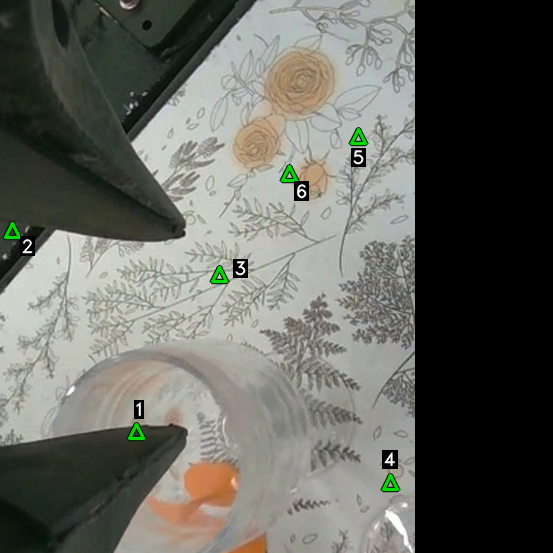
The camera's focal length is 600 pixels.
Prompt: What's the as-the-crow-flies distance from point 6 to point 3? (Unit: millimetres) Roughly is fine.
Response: 68 mm

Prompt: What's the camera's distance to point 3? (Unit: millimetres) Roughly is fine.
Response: 343 mm

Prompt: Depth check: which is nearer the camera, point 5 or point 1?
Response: point 1

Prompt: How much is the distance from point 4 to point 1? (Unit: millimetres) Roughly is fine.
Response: 208 mm

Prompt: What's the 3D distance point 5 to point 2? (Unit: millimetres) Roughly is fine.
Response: 219 mm

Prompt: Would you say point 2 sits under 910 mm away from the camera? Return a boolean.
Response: true

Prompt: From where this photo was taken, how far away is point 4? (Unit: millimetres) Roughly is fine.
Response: 295 mm

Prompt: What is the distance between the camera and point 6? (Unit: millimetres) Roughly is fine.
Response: 337 mm

